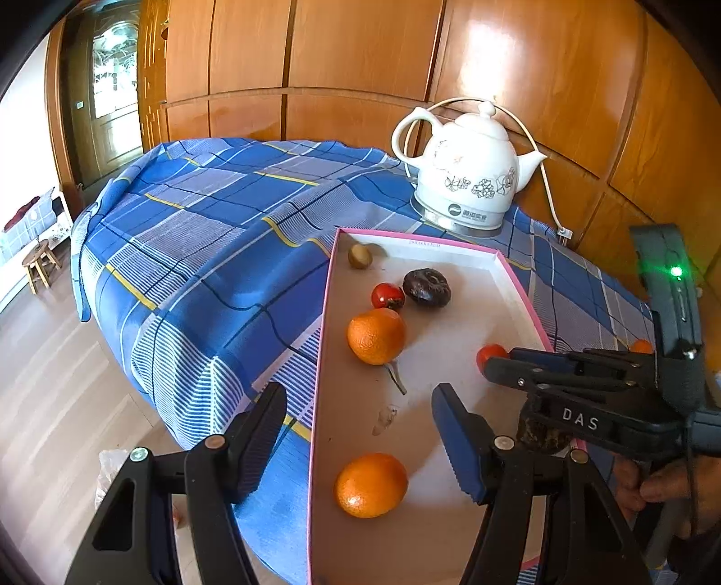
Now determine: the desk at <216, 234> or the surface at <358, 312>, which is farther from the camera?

desk at <216, 234>

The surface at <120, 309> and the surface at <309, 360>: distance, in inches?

8.7

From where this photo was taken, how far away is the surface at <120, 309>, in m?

0.215

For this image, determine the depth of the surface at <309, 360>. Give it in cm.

20.0

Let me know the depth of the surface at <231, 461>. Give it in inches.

2.6

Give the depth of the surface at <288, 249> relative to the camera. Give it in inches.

11.4

